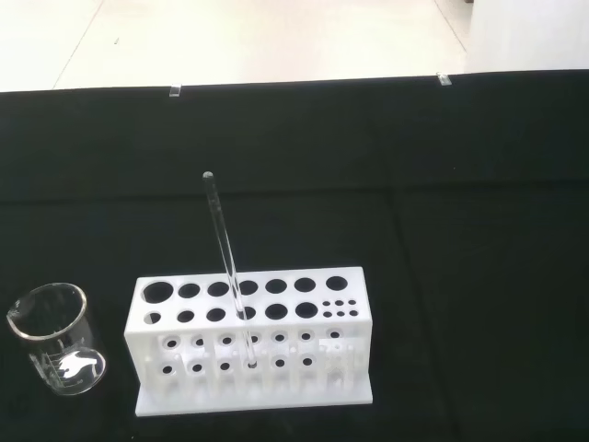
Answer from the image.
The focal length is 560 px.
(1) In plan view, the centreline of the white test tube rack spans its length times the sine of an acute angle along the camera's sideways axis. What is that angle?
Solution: approximately 90 deg
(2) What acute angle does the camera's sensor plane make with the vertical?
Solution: approximately 40 deg
